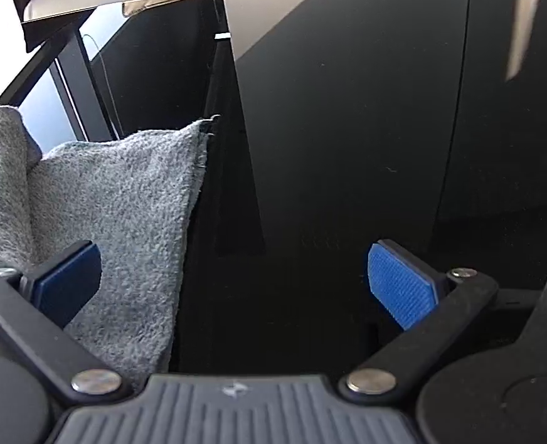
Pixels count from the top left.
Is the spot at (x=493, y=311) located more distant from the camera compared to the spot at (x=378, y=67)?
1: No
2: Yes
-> 1
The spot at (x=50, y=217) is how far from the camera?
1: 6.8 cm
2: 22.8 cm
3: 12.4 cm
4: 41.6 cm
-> 2
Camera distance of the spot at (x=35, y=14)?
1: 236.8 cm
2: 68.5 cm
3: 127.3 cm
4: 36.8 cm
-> 2
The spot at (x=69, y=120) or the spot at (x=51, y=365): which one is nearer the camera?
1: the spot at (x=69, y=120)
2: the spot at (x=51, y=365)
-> 2
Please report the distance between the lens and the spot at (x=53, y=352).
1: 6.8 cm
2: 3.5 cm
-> 1
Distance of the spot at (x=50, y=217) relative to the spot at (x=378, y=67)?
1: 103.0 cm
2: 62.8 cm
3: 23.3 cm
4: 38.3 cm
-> 3
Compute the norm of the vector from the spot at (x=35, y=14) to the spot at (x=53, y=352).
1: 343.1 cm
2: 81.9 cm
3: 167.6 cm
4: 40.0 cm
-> 2
